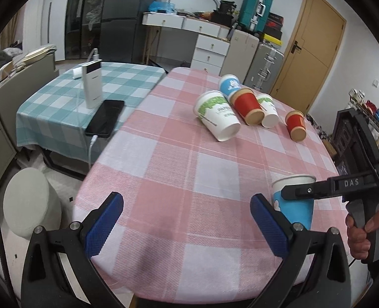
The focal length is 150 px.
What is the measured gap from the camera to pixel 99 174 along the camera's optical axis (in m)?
0.187

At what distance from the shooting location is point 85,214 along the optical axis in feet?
0.476

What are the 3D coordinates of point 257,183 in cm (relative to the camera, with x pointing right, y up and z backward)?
(12.0, -5.3, -24.6)

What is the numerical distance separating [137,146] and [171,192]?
9.6cm

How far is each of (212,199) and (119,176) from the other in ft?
0.440

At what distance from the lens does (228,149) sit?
286 millimetres

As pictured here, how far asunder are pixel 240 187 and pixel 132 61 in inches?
76.21

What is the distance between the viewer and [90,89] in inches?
14.21

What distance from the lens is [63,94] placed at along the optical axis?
429 mm

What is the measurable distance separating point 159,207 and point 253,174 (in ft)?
0.577

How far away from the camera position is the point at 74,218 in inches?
5.37

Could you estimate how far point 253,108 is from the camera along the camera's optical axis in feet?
1.112

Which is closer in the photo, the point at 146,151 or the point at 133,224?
the point at 133,224

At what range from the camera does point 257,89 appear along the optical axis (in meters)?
1.595

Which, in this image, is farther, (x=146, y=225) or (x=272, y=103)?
(x=272, y=103)

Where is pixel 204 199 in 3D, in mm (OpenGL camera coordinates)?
(21, -63, -205)

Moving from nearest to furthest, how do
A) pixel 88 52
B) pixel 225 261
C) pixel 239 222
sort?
1. pixel 225 261
2. pixel 239 222
3. pixel 88 52

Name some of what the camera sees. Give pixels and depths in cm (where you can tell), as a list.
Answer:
- teal checked table (54, 110)
- phone (105, 118): 37.3 cm
- power bank (93, 85): 36.1 cm
- round stool (27, 204)
